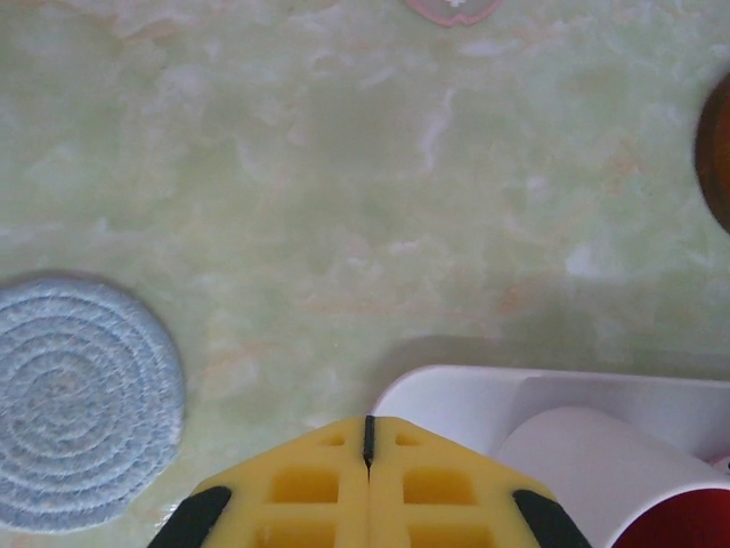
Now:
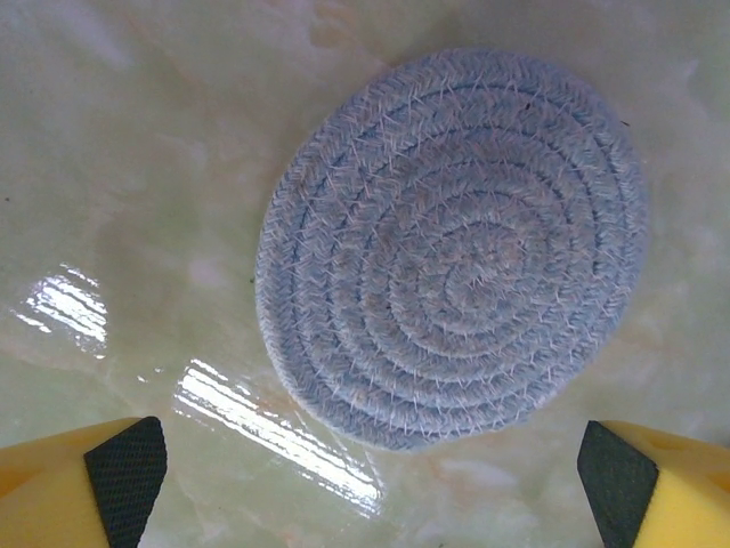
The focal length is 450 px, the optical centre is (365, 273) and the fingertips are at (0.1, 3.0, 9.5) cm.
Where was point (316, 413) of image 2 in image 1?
[31, 530]
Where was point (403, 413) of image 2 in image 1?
[86, 499]
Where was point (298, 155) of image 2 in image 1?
out of view
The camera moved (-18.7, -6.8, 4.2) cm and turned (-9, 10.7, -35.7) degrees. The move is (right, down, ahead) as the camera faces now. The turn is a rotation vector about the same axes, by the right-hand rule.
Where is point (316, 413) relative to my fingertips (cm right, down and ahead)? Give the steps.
Match in image 1: (31, 530)
Lens distortion: small
Corrected for the turn = (31, 530) rotated by (9, -10.7, 35.7) degrees = (-188, 188)
Disparity in x = -188 - 316 = -504 px
Pixels from centre = -188 - 365 = -553 px
Depth = (focal length * move right - pixels from centre * move ahead) / disparity = (450 * (-18.7) - (-553) * 4.2) / (-504) = (-8415 - (-2322.6)) / (-504) = -6092.4 / (-504) = 12.1 cm
Right of the camera = (x - centre x) * depth / focal length = (316 - 365) * 12.1 / 450 = -1.3 cm
Down from the camera = (y - centre y) * depth / focal length = (413 - 273) * 12.1 / 450 = 3.8 cm
From the fingertips = (right, down, depth) - fingertips = (-1.3, 3.8, 12.1) - (0.1, 3.0, 9.5) = (-1.4, 0.8, 2.6) cm
If I closed now, would that point be between the fingertips? no
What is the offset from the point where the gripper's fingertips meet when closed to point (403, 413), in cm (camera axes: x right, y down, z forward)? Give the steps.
Match in image 1: (86, 499)
Lens distortion: small
Corrected for the turn = (86, 499) rotated by (9, -10.7, 35.7) degrees = (-104, 197)
Disparity in x = -104 - 403 = -507 px
Pixels from centre = -104 - 365 = -469 px
Depth = (focal length * move right - pixels from centre * move ahead) / disparity = (450 * (-18.7) - (-469) * 4.2) / (-507) = (-8415 - (-1969.8)) / (-507) = -6445.2 / (-507) = 12.7 cm
Right of the camera = (x - centre x) * depth / focal length = (403 - 365) * 12.7 / 450 = 1.1 cm
Down from the camera = (y - centre y) * depth / focal length = (413 - 273) * 12.7 / 450 = 4.0 cm
From the fingertips = (right, down, depth) - fingertips = (1.1, 4.0, 12.7) - (0.1, 3.0, 9.5) = (1.0, 1.0, 3.2) cm
If I closed now, would that point be between the fingertips? no
